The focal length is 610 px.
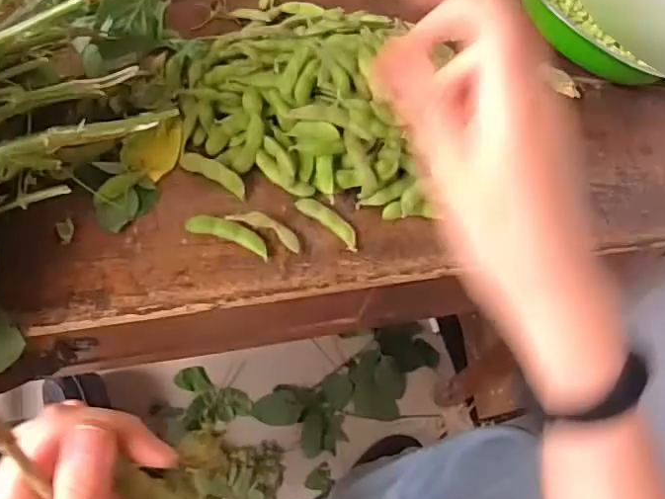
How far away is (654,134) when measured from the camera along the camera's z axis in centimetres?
53.1

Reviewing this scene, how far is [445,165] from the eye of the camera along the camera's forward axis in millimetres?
244

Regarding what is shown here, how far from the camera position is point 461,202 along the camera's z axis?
24.0 centimetres

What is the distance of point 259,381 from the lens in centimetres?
116.0

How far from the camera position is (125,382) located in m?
1.091

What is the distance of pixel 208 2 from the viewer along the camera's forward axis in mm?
486

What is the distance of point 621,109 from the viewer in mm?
531

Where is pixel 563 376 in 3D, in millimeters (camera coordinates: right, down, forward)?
(98, 52, 239)

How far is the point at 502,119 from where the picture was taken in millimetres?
227

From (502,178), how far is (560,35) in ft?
1.235

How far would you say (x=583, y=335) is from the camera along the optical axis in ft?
0.773

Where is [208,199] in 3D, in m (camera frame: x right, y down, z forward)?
(-0.082, -0.034, 0.399)

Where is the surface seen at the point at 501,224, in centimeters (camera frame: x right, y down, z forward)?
(6.6, -1.1, 23.3)
